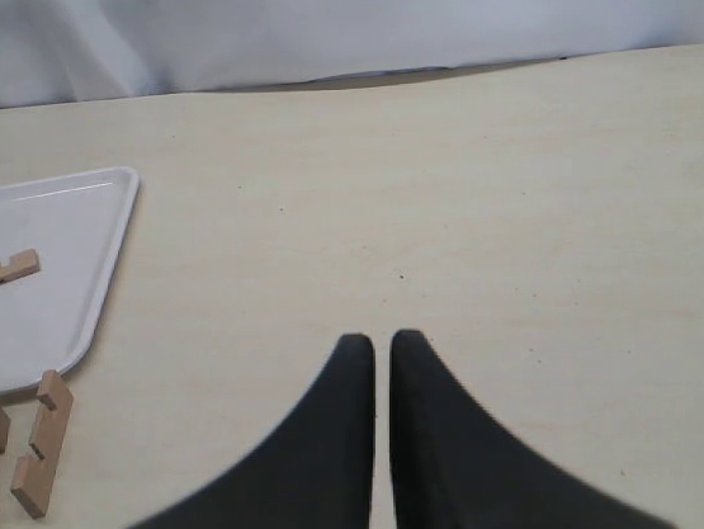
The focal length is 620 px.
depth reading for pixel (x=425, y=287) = 399 mm
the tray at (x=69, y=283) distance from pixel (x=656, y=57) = 578 mm
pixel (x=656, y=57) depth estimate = 621 mm
